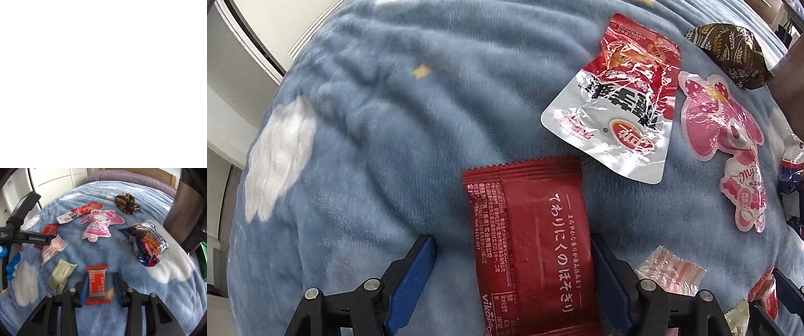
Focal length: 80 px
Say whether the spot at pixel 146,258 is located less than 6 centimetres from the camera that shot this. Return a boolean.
False

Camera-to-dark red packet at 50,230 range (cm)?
Roughly 17.6 centimetres

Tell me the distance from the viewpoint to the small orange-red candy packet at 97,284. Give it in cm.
Roughly 9.9 centimetres

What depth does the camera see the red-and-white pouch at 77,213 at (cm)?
Roughly 19.9 centimetres

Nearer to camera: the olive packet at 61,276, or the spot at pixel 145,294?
The spot at pixel 145,294

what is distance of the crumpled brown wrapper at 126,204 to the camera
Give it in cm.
Roughly 16.1 centimetres

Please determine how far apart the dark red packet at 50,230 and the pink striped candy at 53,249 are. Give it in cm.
Roughly 8.1 centimetres

